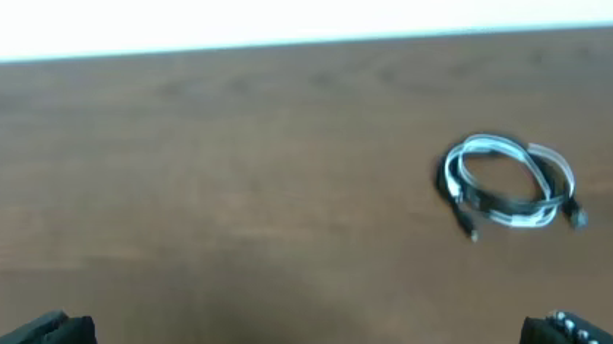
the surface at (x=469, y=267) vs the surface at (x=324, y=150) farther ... The surface at (x=324, y=150)
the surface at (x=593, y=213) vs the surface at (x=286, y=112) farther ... The surface at (x=286, y=112)
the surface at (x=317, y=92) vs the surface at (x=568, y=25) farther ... The surface at (x=568, y=25)
